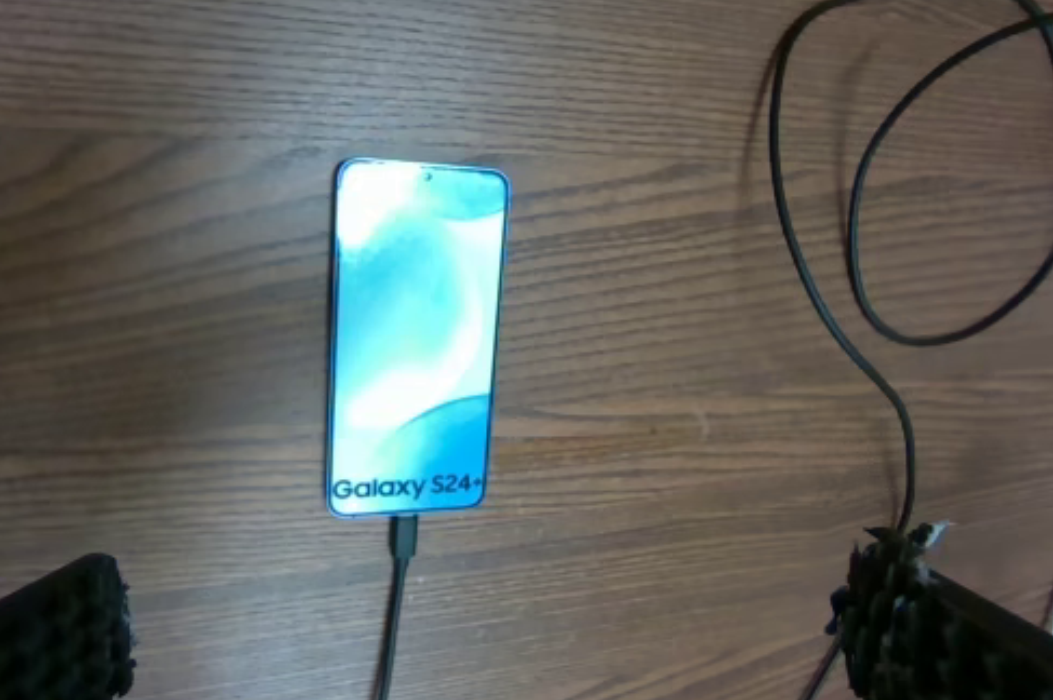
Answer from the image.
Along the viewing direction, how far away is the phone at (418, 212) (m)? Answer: Its depth is about 0.299 m.
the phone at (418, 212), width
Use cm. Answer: Somewhere near 7.4 cm.
